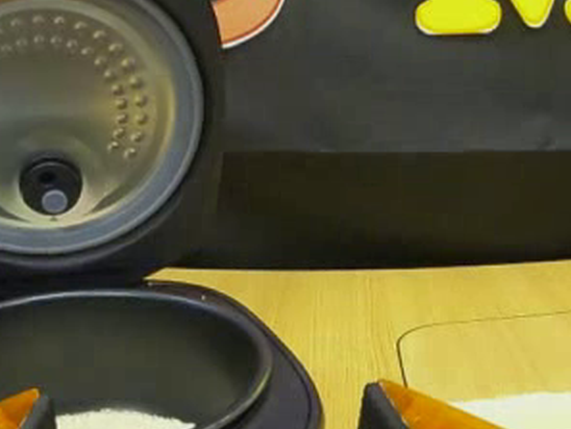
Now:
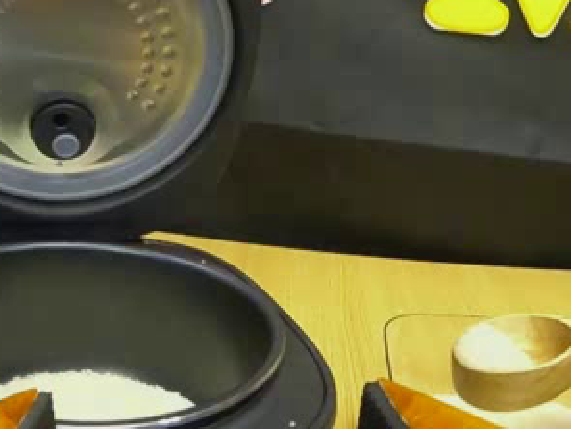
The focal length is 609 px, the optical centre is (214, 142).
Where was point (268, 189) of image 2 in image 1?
[287, 216]
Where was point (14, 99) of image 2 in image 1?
[2, 162]
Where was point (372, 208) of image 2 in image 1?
[394, 220]
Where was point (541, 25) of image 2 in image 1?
[534, 15]
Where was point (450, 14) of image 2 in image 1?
[442, 17]
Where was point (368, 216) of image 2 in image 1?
[392, 228]
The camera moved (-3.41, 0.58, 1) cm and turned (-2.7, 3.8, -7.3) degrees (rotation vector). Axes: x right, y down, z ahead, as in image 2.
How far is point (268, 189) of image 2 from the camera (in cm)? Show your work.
Match in image 1: (287, 216)
Lens distortion: too large to triangulate
Depth by eye ~ 77.4 cm
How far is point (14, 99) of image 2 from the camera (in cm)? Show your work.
Match in image 1: (2, 162)
Lens distortion: too large to triangulate
Depth by eye ~ 31.2 cm
